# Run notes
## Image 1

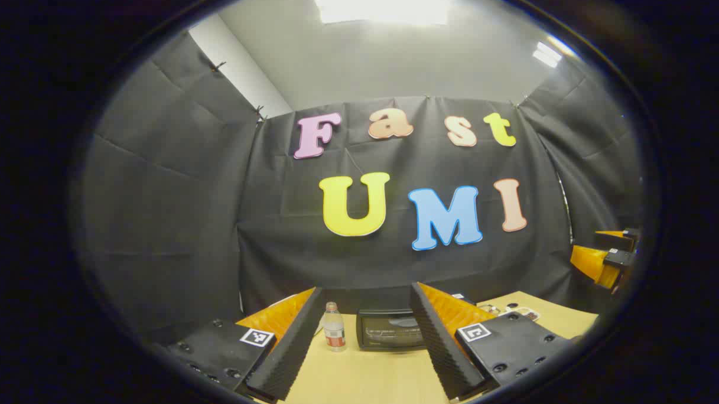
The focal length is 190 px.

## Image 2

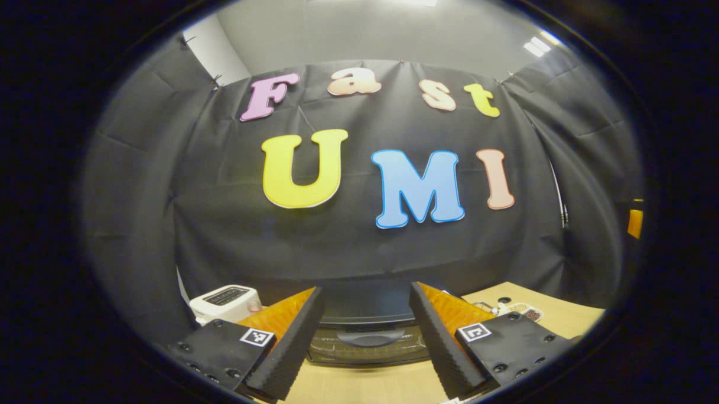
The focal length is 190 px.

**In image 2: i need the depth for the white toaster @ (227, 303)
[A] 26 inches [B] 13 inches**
[B] 13 inches

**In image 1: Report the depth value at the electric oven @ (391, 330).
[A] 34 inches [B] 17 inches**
[B] 17 inches

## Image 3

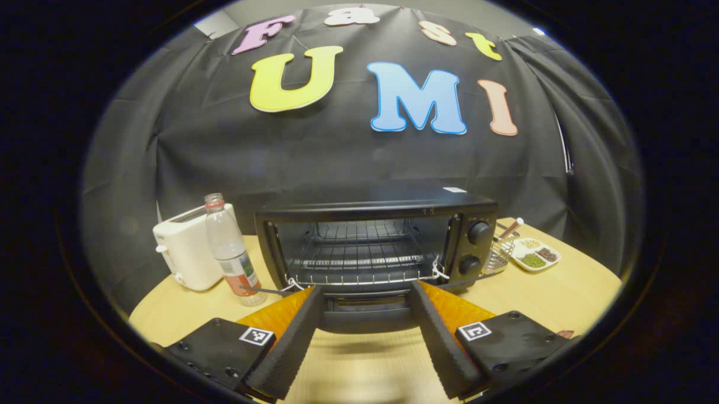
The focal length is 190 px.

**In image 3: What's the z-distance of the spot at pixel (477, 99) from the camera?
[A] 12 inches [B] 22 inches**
[B] 22 inches

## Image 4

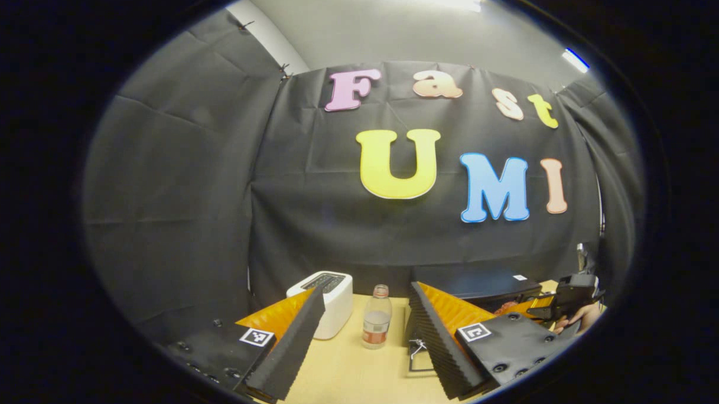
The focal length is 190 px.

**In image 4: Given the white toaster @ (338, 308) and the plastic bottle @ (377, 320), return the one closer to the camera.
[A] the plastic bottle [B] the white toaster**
[A] the plastic bottle

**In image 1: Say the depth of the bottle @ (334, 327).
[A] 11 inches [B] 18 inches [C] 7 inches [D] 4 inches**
[B] 18 inches

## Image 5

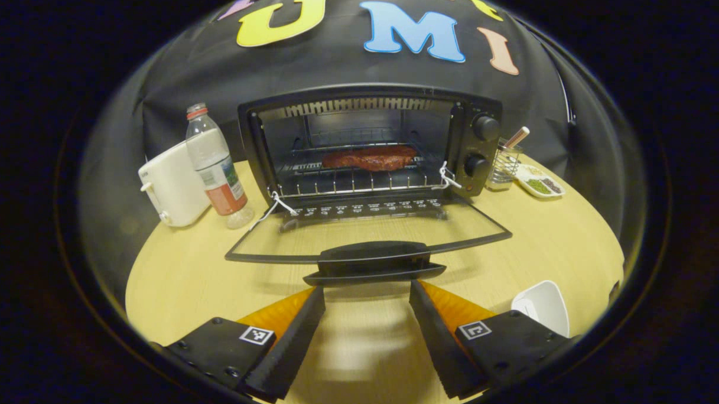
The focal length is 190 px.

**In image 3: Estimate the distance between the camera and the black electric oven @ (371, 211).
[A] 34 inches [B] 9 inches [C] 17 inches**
[B] 9 inches

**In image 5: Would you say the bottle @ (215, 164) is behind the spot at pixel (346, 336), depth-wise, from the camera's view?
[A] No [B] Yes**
[B] Yes

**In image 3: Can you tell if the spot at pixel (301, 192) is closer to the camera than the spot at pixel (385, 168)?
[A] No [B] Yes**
[B] Yes

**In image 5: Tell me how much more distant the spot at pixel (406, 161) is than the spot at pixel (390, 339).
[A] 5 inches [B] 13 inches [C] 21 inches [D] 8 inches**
[D] 8 inches

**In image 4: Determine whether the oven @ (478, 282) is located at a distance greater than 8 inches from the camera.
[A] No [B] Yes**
[B] Yes

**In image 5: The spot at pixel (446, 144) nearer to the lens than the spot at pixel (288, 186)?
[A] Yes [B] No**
[A] Yes

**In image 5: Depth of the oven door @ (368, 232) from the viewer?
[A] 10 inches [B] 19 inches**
[A] 10 inches

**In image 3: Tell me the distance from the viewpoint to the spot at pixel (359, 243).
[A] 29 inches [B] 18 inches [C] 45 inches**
[B] 18 inches

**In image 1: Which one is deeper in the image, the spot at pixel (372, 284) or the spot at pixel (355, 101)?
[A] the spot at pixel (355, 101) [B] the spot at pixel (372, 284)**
[A] the spot at pixel (355, 101)

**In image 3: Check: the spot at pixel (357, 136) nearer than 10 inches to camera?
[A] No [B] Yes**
[A] No

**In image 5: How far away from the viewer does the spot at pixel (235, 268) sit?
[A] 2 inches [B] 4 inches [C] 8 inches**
[C] 8 inches

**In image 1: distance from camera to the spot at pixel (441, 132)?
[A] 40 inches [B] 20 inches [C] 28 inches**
[A] 40 inches

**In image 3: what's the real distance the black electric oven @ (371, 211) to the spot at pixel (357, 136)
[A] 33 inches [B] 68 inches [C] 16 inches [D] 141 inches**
[C] 16 inches

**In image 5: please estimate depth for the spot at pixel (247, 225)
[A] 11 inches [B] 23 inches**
[A] 11 inches

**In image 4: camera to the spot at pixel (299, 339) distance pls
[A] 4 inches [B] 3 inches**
[B] 3 inches

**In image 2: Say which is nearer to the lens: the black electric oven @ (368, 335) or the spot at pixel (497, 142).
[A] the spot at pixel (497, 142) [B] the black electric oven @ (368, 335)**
[B] the black electric oven @ (368, 335)

